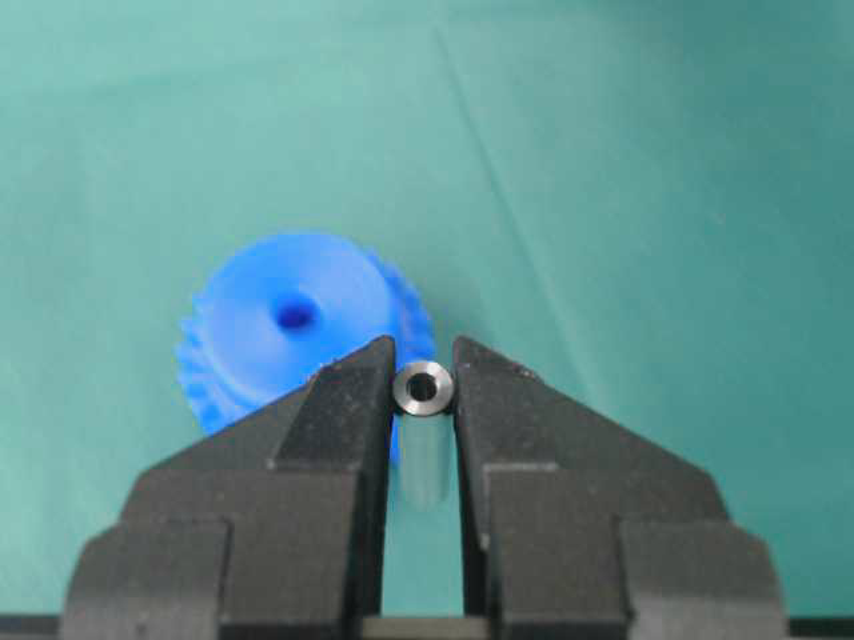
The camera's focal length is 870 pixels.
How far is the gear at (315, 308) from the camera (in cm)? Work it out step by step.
Actual size ≈ 7.6 cm
Edge pixels: (177, 356), (406, 278)
Size in the image = √((406 − 177)² + (356 − 278)²) = 242 px
Depth = focal length × actual size / size in the image = 870 × 7.6 / 242 = 27.3 cm
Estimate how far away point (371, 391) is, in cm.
12.1
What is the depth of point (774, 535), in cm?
26.2
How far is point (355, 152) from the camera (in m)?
0.35
